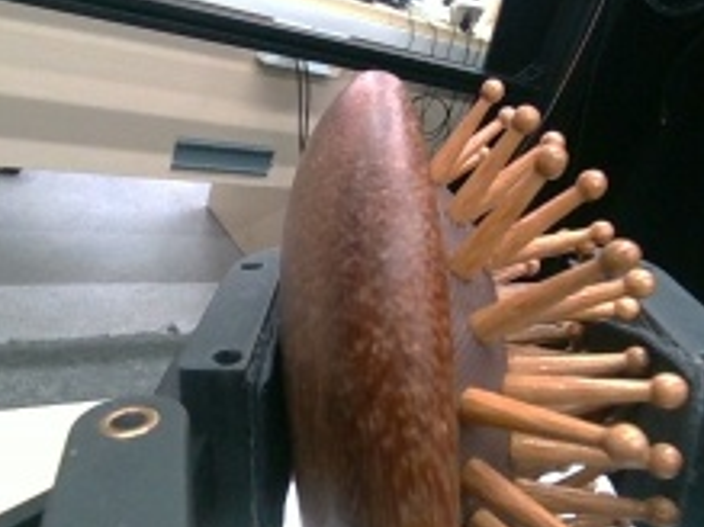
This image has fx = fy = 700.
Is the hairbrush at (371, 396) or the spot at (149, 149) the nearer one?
Of the hairbrush at (371, 396) and the spot at (149, 149), nearest the camera position is the hairbrush at (371, 396).

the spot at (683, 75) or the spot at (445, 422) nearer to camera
Comparing how far the spot at (683, 75) and the spot at (445, 422) are from the camera, the nearer is the spot at (445, 422).

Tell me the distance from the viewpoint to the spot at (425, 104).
Seen from the camera, the spot at (425, 104) lies at a depth of 5.1 feet.

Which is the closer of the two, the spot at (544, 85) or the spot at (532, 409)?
Of the spot at (544, 85) and the spot at (532, 409), the lower depth value goes to the spot at (532, 409).

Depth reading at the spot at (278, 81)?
The depth of the spot at (278, 81) is 4.5 feet.

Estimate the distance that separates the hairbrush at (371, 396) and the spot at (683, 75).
distance from the hairbrush at (371, 396) to the spot at (683, 75) is roughly 4.6 feet

